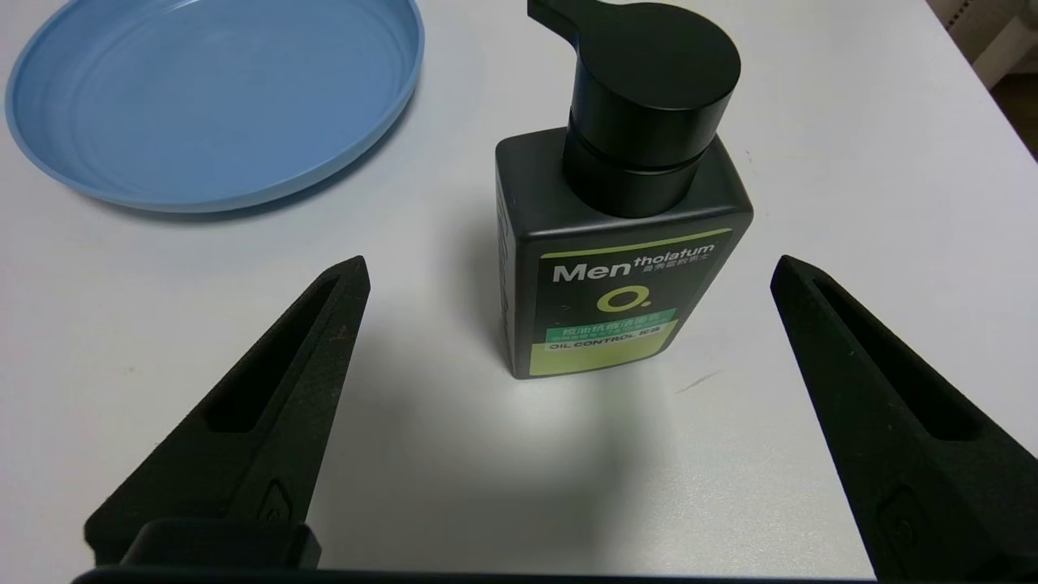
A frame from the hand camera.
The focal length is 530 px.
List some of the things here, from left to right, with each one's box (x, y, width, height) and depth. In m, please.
1. blue plate: [6, 0, 418, 213], 0.279 m
2. black pump bottle: [495, 0, 258, 378], 0.125 m

